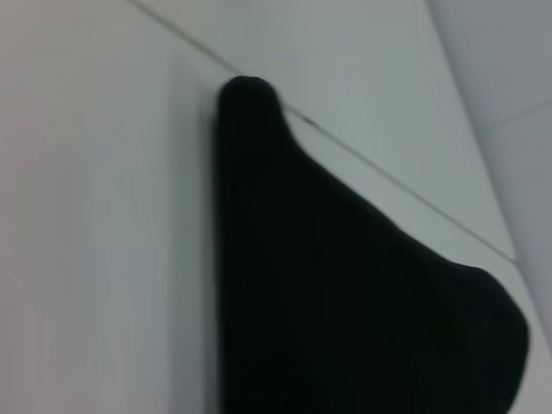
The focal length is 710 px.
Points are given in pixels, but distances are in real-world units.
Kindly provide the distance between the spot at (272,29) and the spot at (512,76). Roughly 20.5 in.
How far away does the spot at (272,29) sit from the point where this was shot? Roughly 18.7 in.
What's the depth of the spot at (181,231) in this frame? Roughly 11.6 in.
